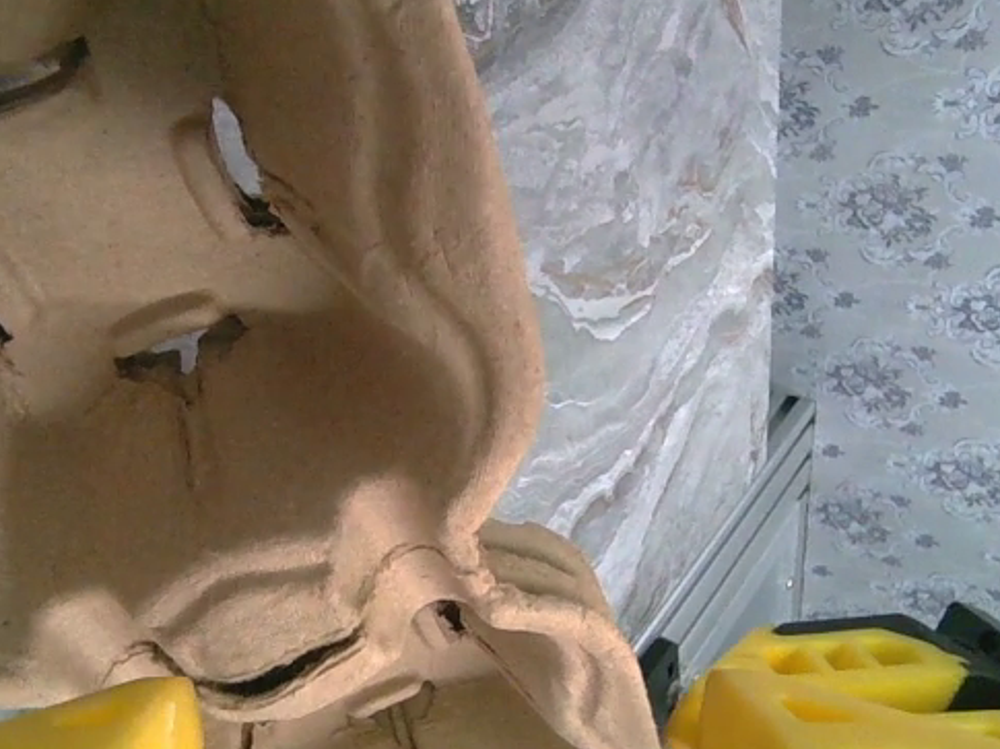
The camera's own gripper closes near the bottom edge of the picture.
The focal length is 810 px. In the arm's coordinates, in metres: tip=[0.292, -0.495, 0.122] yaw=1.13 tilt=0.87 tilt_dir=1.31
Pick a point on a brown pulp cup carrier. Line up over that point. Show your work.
Brown pulp cup carrier: at (56, 566)
Going straight down, the gripper lands at: (247, 605)
Error right in the picture ≈ -0.018 m
Error up in the picture ≈ 0.008 m
Picture right, in the arm's axes = (cos(yaw), sin(yaw)) = (cos(1.13), sin(1.13)) = (0.427, 0.904)
Picture up, in the arm's axes = (-sin(yaw), cos(yaw)) = (-0.904, 0.427)
Move = error right × picture right + error up × picture up = -0.018 × (0.427, 0.904) + 0.008 × (-0.904, 0.427) = (-0.015, -0.013) m
Target = tip + move = (0.292, -0.495) + (-0.015, -0.013) = (0.277, -0.508) m
Length of the move = √((-0.015)² + (-0.013)²) = 0.01985 m
Already lined up (within 0.02 m)? 0.01985 < 0.02, so yes
